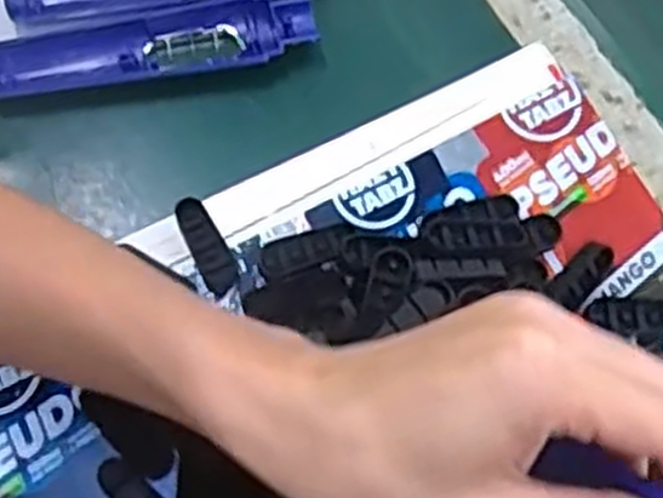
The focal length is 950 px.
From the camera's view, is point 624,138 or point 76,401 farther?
point 624,138

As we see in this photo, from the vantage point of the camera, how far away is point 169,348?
1.008 ft

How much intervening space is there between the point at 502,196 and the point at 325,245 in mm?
89

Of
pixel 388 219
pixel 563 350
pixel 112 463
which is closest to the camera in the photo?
pixel 563 350

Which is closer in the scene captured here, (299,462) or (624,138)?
(299,462)

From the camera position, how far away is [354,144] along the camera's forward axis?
1.567 feet

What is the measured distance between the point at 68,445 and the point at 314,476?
0.164m

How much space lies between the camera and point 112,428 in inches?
16.51

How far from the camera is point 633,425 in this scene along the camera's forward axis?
0.272 m

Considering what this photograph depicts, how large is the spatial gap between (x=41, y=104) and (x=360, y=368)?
257mm

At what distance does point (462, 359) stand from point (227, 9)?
271 mm

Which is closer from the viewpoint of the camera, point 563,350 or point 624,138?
point 563,350

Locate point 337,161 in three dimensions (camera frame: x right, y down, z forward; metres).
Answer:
(0.003, -0.044, 0.474)

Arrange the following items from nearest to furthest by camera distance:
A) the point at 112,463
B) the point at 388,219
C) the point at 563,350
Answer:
the point at 563,350 < the point at 112,463 < the point at 388,219

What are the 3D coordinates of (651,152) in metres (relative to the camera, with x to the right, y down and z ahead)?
(0.164, -0.051, 0.496)

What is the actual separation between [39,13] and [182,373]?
260 millimetres

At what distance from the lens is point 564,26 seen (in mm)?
513

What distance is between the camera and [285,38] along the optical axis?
0.478 m

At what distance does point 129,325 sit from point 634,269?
0.839ft

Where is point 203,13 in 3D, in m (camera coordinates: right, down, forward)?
(-0.067, -0.122, 0.478)

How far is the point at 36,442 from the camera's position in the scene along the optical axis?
0.413 meters

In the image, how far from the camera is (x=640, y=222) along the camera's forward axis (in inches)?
18.30

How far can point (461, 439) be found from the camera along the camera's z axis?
10.83 inches
